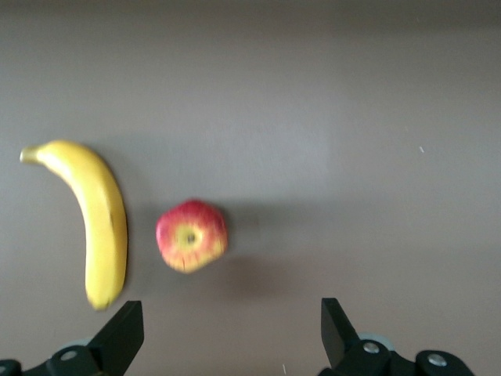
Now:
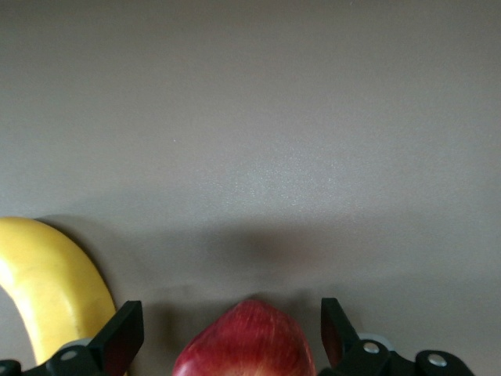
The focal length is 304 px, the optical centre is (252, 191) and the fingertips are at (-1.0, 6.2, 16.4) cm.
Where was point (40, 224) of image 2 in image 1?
[85, 147]
